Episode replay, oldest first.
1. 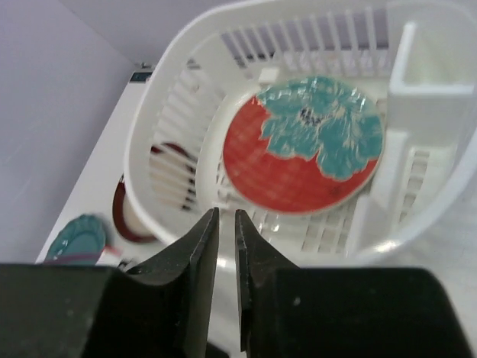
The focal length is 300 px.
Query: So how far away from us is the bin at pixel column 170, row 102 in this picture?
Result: Approx. 50.1cm
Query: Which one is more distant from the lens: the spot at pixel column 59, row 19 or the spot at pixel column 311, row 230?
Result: The spot at pixel column 59, row 19
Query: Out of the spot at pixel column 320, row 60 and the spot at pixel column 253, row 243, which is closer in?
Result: The spot at pixel column 253, row 243
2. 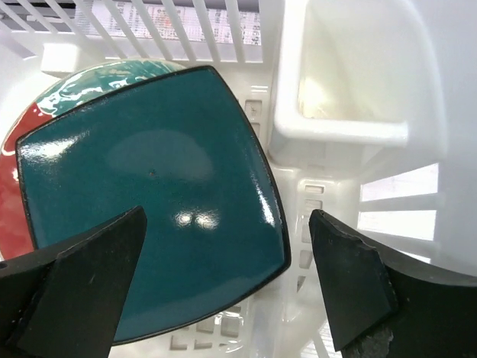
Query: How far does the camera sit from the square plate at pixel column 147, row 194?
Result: Approx. 21.3cm
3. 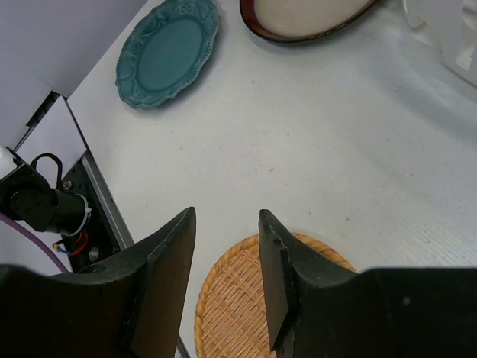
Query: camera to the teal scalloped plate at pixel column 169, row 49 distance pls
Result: Approx. 48.0cm
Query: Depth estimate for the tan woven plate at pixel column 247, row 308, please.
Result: Approx. 29.1cm
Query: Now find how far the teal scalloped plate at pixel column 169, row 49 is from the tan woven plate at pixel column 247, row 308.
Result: Approx. 40.3cm
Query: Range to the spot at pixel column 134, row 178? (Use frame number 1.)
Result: Approx. 38.5cm
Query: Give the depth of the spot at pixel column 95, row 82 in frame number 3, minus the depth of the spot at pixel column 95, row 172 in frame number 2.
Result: 36.0cm
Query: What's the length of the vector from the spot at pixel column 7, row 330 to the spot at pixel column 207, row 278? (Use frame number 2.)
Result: Approx. 14.6cm
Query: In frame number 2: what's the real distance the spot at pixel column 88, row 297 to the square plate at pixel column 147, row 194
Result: Approx. 12.2cm
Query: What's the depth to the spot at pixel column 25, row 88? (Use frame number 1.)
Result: Approx. 66.3cm
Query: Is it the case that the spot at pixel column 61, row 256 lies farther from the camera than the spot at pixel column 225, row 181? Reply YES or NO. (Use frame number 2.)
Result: NO
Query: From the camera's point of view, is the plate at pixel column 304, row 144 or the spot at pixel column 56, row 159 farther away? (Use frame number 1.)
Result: The spot at pixel column 56, row 159
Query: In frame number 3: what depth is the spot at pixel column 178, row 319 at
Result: Approx. 11.0cm
